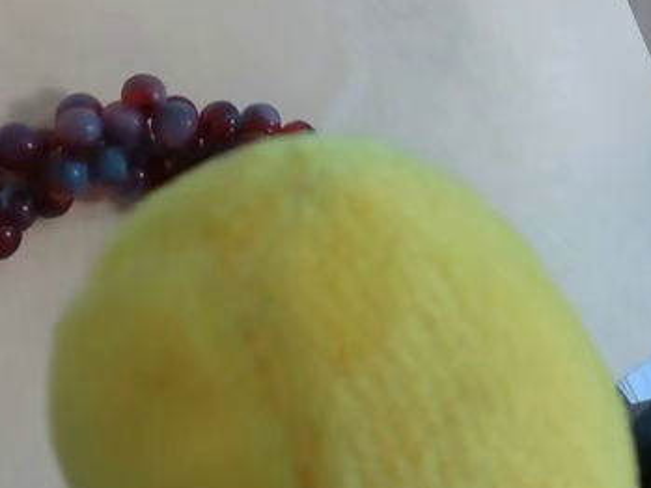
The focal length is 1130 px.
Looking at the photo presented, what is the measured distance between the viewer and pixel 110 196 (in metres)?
0.48

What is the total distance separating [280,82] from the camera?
1.912ft

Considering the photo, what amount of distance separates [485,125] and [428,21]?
76 millimetres

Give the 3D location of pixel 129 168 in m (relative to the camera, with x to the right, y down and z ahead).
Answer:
(-0.078, -0.030, 0.455)

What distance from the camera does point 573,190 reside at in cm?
77.4

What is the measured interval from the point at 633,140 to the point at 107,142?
1.716ft

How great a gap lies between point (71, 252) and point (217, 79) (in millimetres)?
131

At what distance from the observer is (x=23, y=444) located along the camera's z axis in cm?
42.2

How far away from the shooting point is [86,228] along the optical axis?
0.47 metres

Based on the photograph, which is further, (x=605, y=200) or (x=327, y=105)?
(x=605, y=200)

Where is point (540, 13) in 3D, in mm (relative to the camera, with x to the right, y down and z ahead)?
(154, -166, 808)

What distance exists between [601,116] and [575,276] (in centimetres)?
14.7

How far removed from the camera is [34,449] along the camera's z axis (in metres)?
0.42

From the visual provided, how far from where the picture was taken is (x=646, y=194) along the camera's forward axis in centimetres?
84.4

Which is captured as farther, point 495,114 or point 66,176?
point 495,114

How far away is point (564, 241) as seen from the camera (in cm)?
75.1

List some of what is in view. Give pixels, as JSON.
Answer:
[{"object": "banana", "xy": [344, 397]}]

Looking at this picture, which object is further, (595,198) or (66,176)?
(595,198)
